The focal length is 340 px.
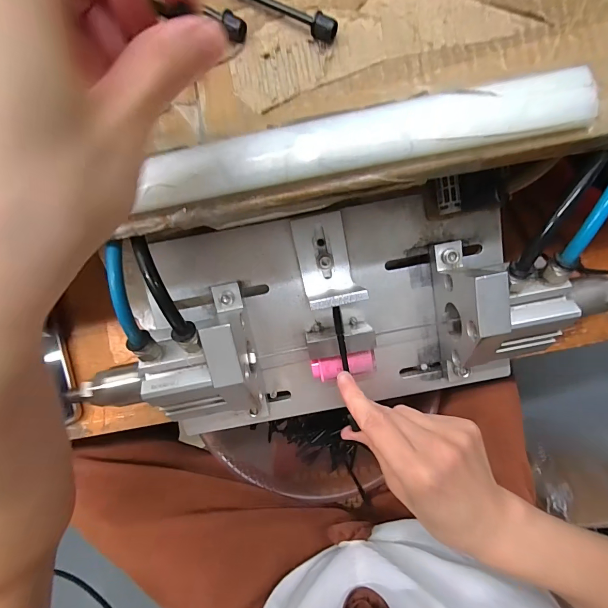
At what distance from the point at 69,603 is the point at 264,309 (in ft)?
1.755

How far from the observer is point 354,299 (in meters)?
0.210

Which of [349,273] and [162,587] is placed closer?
[349,273]

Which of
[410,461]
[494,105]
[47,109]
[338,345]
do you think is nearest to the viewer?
[47,109]

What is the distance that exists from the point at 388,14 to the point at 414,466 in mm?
249

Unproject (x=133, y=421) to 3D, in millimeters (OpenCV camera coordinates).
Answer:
(-156, 108, 311)

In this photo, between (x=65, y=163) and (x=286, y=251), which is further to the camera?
(x=286, y=251)

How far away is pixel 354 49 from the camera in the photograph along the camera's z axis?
0.189 metres

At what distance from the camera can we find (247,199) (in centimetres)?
18.3

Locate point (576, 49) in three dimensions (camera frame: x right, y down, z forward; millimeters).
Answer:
(138, -128, 179)

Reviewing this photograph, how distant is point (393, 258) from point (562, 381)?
1.258m

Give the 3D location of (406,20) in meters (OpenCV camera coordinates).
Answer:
(0.054, -0.149, 0.189)

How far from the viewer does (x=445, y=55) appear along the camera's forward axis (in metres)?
0.184

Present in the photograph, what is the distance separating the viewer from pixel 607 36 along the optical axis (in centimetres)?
17.9

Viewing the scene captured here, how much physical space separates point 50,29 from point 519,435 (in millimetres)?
521

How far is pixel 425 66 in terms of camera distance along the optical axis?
18.4 cm

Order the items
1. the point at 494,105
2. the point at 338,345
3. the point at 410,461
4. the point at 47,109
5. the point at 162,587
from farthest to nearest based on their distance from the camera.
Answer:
the point at 162,587 > the point at 338,345 > the point at 410,461 > the point at 494,105 > the point at 47,109

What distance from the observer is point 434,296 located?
27.2cm

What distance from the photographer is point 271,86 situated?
0.192 meters

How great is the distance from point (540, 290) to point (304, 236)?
159mm

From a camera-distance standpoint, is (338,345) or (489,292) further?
(338,345)

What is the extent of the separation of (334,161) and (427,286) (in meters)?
0.140

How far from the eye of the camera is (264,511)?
0.414 metres
